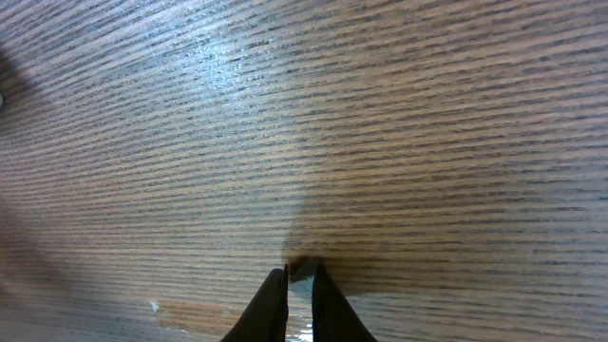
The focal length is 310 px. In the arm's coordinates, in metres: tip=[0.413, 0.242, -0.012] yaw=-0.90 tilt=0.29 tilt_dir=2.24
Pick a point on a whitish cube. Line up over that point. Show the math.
Whitish cube: pixel (299, 271)
Where the gripper would land: (303, 274)
Gap right in the picture ~ -0.002 m
Gap up in the picture ~ 0.001 m
Picture right, in the arm's axes = (cos(yaw), sin(yaw)) = (cos(-0.90), sin(-0.90)) = (0.622, -0.783)
Picture up, in the arm's axes = (-sin(yaw), cos(yaw)) = (0.783, 0.622)
Move = gap right * picture right + gap up * picture up = -0.002 * (0.622, -0.783) + 0.001 * (0.783, 0.622) = (0.000, 0.002) m
Target = tip + move = (0.413, 0.242) + (0.000, 0.002) = (0.413, 0.244) m
Distance to move = sqrt(0.000**2 + 0.002**2) = 0.002 m
Lined up to begin with (within 0.02 m)? 0.002 < 0.02, so yes
